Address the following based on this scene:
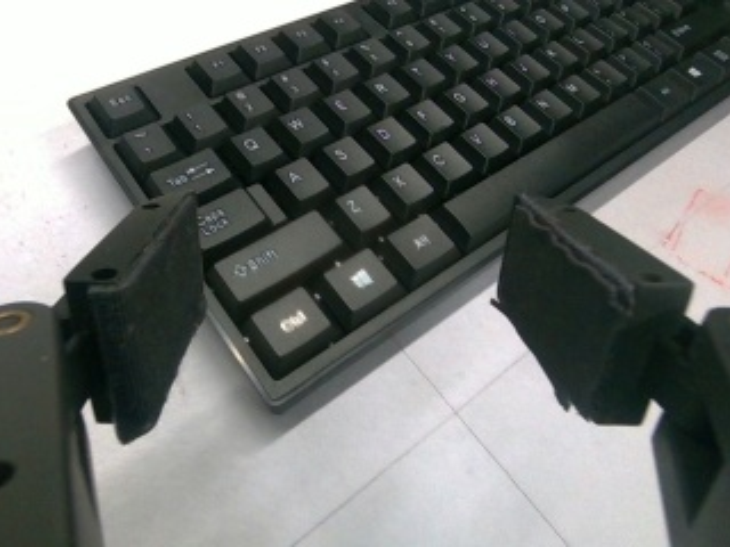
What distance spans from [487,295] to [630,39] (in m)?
0.153

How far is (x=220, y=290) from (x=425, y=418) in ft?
0.222

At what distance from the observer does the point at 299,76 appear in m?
0.178

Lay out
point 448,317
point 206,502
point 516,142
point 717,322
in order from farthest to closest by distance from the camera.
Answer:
point 516,142 → point 448,317 → point 206,502 → point 717,322

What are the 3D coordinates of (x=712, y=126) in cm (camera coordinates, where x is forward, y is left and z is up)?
(24.0, -15.8, 6.7)

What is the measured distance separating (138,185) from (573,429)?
149 mm

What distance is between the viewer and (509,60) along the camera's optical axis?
8.35 inches

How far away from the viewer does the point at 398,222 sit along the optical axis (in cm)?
16.0

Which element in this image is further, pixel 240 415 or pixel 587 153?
pixel 587 153

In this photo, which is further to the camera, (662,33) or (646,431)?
(662,33)

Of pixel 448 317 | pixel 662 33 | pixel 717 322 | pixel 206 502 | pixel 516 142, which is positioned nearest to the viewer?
pixel 717 322

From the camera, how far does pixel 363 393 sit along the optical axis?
142 mm

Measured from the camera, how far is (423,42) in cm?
20.1

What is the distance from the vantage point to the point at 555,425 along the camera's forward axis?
148 millimetres

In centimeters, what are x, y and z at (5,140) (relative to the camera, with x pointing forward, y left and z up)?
(16.6, 13.1, 4.9)

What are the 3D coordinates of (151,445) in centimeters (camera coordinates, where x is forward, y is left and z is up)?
(12.3, 5.5, -4.5)

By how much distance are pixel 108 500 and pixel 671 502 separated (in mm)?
116

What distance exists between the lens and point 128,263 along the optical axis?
76 millimetres

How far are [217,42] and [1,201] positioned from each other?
0.371 feet

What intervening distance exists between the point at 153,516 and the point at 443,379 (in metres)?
0.086

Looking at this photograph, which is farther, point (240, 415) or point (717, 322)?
point (240, 415)

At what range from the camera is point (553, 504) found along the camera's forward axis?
0.445ft

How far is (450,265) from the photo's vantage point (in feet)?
0.510
